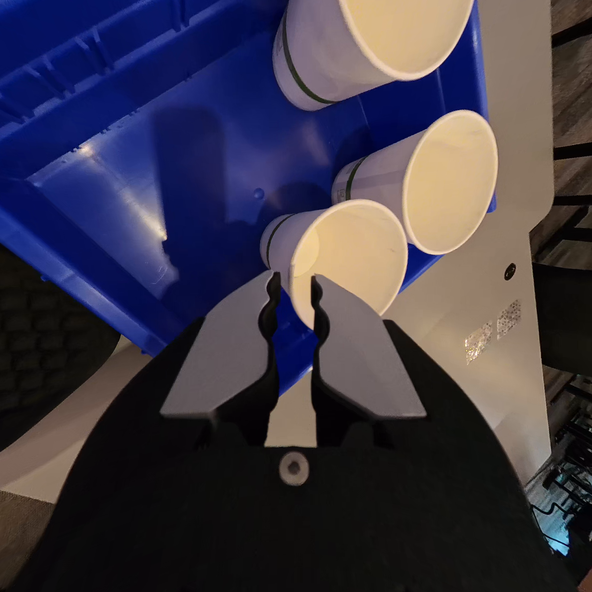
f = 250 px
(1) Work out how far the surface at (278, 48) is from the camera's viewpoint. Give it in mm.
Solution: The surface at (278, 48) has a depth from the camera of 179 millimeters.
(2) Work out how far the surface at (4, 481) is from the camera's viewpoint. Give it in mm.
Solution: The surface at (4, 481) has a depth from the camera of 218 millimeters.
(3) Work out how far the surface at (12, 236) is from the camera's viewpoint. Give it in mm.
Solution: The surface at (12, 236) has a depth from the camera of 135 millimeters.
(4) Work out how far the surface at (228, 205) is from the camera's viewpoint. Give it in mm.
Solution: The surface at (228, 205) has a depth from the camera of 218 millimeters.
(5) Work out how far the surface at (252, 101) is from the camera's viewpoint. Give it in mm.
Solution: The surface at (252, 101) has a depth from the camera of 200 millimeters.
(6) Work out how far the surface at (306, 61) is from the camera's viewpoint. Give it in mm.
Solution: The surface at (306, 61) has a depth from the camera of 155 millimeters.
